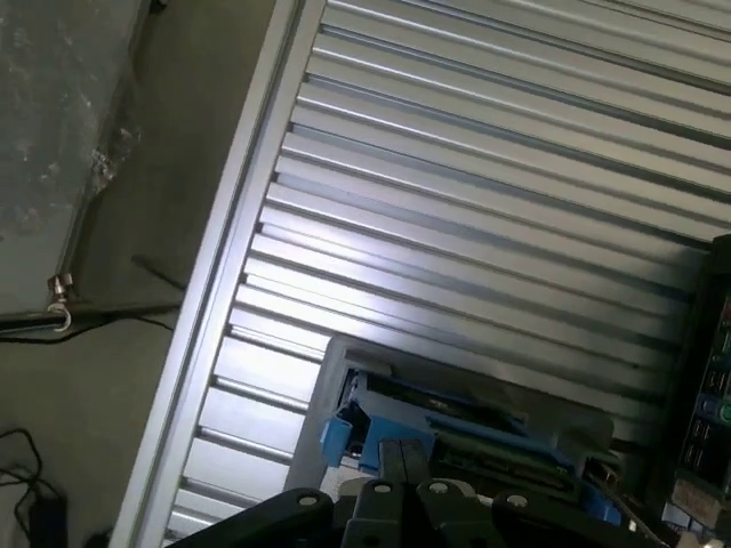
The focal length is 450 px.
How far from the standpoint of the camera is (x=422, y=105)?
0.337m

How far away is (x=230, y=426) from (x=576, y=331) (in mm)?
263

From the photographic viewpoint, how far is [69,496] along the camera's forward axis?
1162mm

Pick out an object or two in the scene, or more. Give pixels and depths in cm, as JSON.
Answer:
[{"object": "slatted aluminium table", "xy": [480, 194], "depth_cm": 33.2}]

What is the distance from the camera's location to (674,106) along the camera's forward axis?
1.083 feet

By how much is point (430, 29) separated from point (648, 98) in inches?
6.73

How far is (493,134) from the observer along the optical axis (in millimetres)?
334

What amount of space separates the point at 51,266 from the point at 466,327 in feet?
3.597

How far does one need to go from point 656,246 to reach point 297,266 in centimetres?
26.4

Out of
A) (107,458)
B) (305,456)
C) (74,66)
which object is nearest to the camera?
(305,456)

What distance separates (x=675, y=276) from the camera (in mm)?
325

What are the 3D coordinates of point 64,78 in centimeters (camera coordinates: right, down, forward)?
(-68.4, -45.9, 101.3)

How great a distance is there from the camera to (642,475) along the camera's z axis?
1.059 feet

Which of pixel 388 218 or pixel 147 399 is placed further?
pixel 147 399

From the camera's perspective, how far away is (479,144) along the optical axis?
0.334 meters

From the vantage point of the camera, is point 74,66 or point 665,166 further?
point 74,66

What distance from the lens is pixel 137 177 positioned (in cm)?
120.2

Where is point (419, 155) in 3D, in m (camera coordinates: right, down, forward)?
(0.041, -0.092, 0.335)
